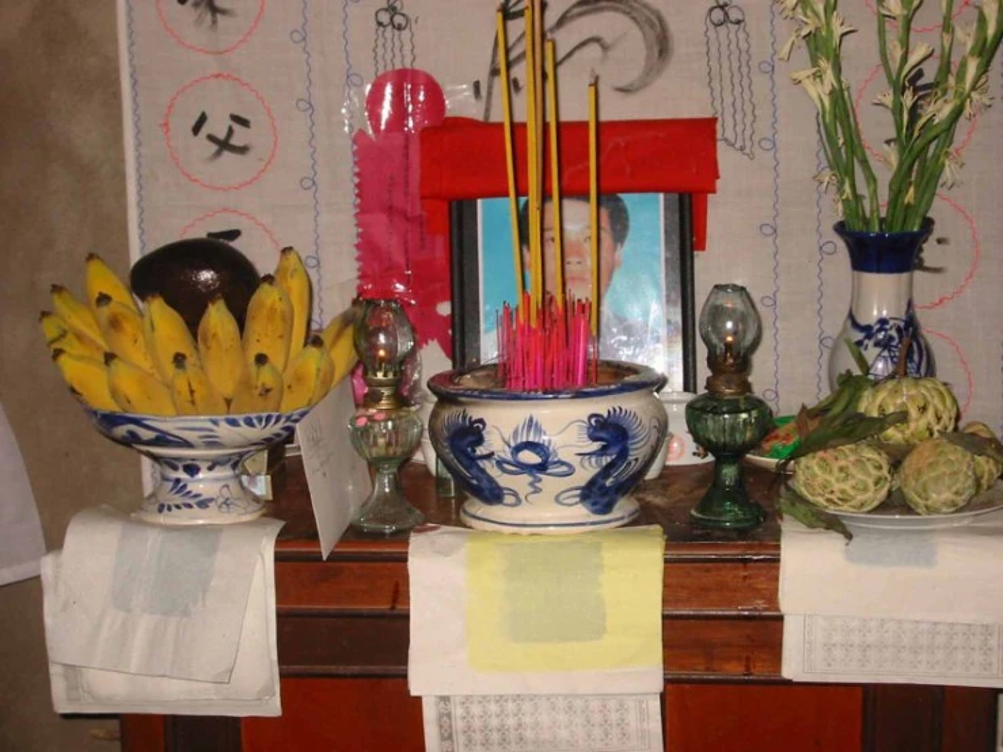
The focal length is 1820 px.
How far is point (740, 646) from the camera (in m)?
1.496
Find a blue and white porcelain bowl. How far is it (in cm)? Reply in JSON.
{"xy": [549, 448], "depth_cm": 148.0}
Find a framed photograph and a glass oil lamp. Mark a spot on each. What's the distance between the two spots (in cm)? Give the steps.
Framed photograph: at (623, 277), depth ≈ 182.3 cm
Glass oil lamp: at (729, 409), depth ≈ 152.7 cm
Difference across the image ≈ 14.4 cm
Depth difference = 182.3 - 152.7 = 29.6 cm
Distance = √(difference across the image² + depth difference²) = √(14.4² + 29.6²) = 32.9 cm
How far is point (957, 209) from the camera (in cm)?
183.5
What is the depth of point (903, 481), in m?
1.502
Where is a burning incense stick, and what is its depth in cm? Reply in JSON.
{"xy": [511, 147], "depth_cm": 151.4}
